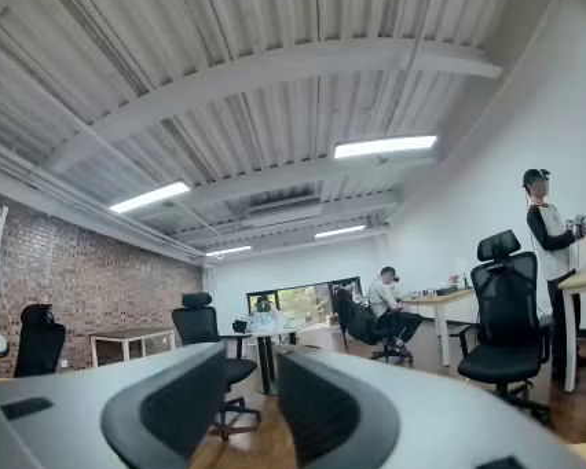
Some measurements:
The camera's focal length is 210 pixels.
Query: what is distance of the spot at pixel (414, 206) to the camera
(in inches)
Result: approx. 161.2 in
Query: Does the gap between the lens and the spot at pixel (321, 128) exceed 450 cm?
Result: no
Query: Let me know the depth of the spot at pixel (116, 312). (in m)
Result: approx. 2.532 m
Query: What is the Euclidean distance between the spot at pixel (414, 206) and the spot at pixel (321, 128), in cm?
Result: approx. 276.2 cm
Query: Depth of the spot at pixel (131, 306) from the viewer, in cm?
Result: approx. 292.7 cm
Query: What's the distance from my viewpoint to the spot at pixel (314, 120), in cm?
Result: approx. 232.2 cm
